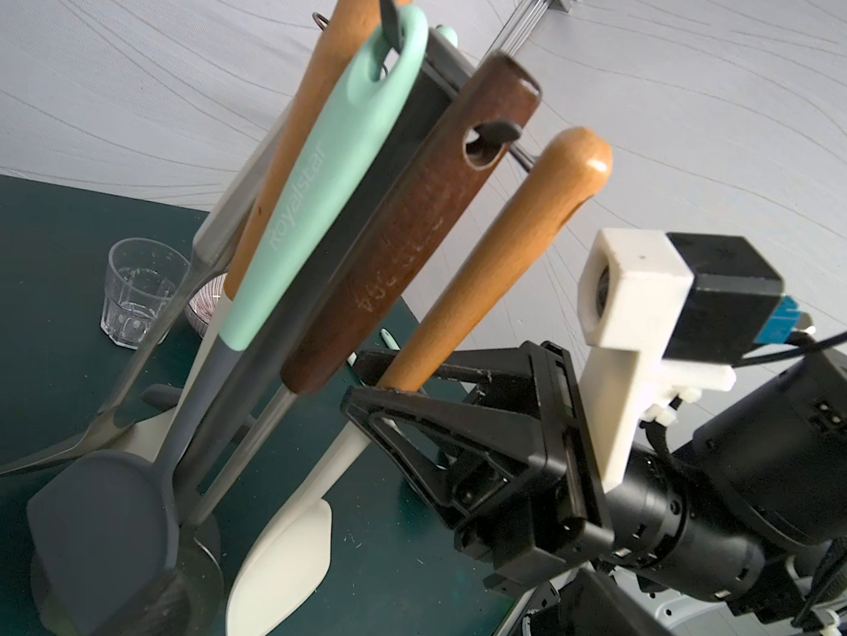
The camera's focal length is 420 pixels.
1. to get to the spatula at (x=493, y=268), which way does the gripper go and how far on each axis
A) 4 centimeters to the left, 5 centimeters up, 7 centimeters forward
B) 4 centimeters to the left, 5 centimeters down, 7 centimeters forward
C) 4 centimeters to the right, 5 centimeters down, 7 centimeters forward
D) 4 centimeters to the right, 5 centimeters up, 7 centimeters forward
D
